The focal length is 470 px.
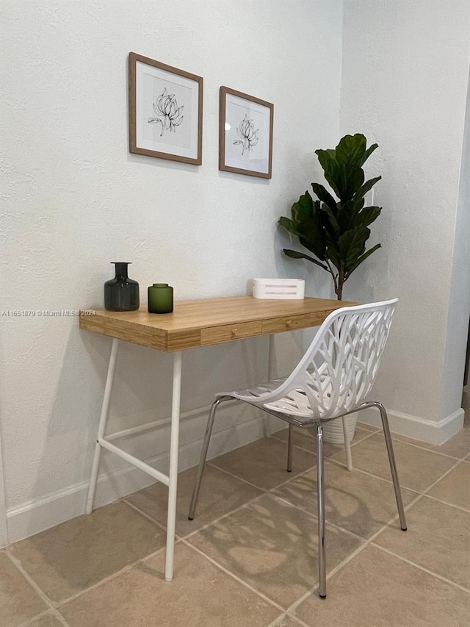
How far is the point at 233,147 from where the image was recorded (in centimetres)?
194

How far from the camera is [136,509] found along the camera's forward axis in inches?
65.2

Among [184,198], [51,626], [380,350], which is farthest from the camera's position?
[184,198]

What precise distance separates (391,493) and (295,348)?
861mm

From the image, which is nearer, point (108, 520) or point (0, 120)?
point (0, 120)

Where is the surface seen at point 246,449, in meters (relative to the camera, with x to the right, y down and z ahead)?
(0.05, 0.63, 2.18)

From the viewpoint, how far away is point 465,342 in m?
2.44

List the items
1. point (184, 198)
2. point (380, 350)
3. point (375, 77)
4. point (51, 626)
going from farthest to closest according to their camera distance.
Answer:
1. point (375, 77)
2. point (184, 198)
3. point (380, 350)
4. point (51, 626)

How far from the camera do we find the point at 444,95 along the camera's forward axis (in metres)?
2.09

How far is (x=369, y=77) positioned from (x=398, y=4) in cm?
32

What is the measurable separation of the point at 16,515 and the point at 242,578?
0.73m

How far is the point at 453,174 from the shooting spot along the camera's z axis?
210 cm

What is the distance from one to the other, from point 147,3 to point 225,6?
0.39 m

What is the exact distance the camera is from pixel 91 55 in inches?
58.1

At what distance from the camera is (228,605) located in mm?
1226

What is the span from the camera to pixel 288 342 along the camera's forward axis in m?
2.38

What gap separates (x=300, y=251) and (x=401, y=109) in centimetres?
81

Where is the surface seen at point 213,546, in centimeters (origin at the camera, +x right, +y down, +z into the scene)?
(-7, 73, 146)

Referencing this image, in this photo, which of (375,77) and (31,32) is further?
(375,77)

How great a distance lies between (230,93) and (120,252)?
32.3 inches

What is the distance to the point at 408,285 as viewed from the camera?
7.54 ft

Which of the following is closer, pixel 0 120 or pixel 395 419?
pixel 0 120

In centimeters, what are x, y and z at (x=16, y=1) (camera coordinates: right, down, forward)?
(-61, -87, 131)
